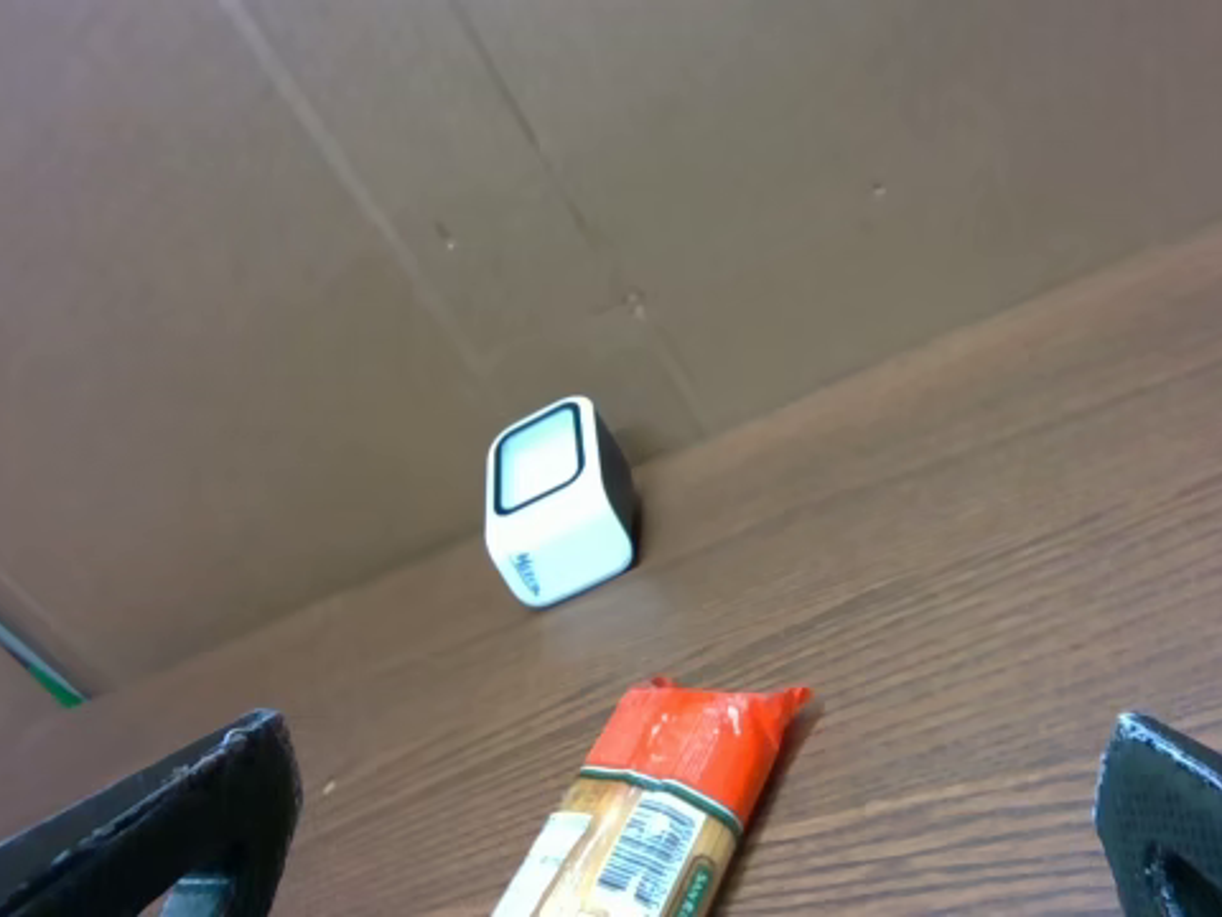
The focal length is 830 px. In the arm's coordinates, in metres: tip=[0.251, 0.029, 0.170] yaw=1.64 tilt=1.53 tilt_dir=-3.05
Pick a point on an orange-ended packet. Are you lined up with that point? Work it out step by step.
Orange-ended packet: at (632, 852)
Where the gripper would land if it went straight down: below the image
Offset right in the image: about -0.107 m
Offset up in the image: about 0.127 m
Image right, in the arm's axes = (cos(yaw), sin(yaw)) = (cos(1.64), sin(1.64)) = (-0.069, 0.998)
Image up, in the arm's axes = (-sin(yaw), cos(yaw)) = (-0.998, -0.069)
Move = offset right * image right + offset up * image up = -0.107 * (-0.069, 0.998) + 0.127 * (-0.998, -0.069) = (-0.119, -0.116) m
New position = tip + move = (0.251, 0.029) + (-0.119, -0.116) = (0.132, -0.087) m
Length of the move = sqrt((-0.119)^2 + (-0.116)^2) = 0.166 m
Lined up (within 0.02 m)? 0.166 >= 0.02, so no
